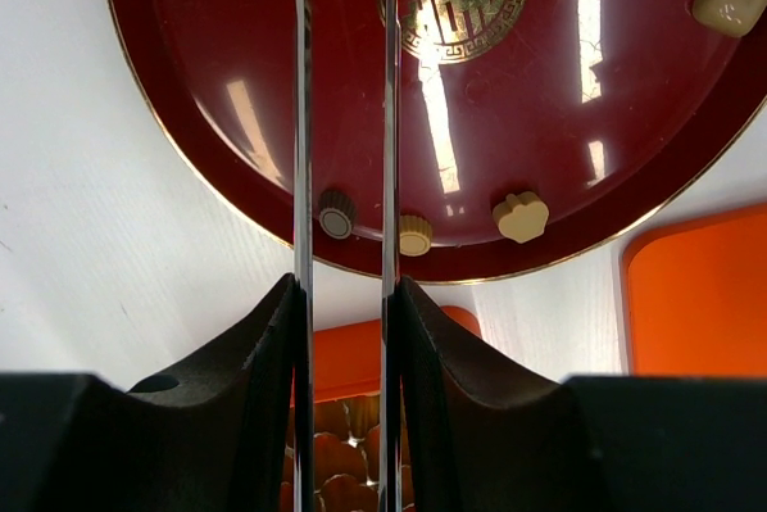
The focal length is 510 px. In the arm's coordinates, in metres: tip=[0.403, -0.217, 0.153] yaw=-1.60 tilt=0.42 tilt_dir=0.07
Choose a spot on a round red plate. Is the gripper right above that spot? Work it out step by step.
Round red plate: at (563, 78)
Where the gripper would land: (359, 147)
Error right in the image ≈ 0.101 m
Error up in the image ≈ 0.038 m
Image right, in the arm's axes = (cos(yaw), sin(yaw)) = (cos(-1.60), sin(-1.60)) = (-0.029, -1.000)
Image up, in the arm's axes = (-sin(yaw), cos(yaw)) = (1.000, -0.029)
Move = error right × image right + error up × image up = 0.101 × (-0.029, -1.000) + 0.038 × (1.000, -0.029) = (0.035, -0.102) m
Goal = tip + move = (0.403, -0.217) + (0.035, -0.102) = (0.438, -0.319) m
Length of the move = √(0.035² + (-0.102)²) = 0.108 m
Lined up (within 0.02 m)? 0.108 ≥ 0.02, so no
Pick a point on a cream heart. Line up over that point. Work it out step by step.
Cream heart: at (729, 8)
Where the gripper would land: (359, 147)
Error right in the image ≈ 0.163 m
Error up in the image ≈ 0.071 m
Image right, in the arm's axes = (cos(yaw), sin(yaw)) = (cos(-1.60), sin(-1.60)) = (-0.029, -1.000)
Image up, in the arm's axes = (-sin(yaw), cos(yaw)) = (1.000, -0.029)
Move = error right × image right + error up × image up = 0.163 × (-0.029, -1.000) + 0.071 × (1.000, -0.029) = (0.066, -0.165) m
Goal = tip + move = (0.403, -0.217) + (0.066, -0.165) = (0.469, -0.382) m
Length of the move = √(0.066² + (-0.165)²) = 0.178 m
Already lined up (within 0.02 m)? 0.178 ≥ 0.02, so no
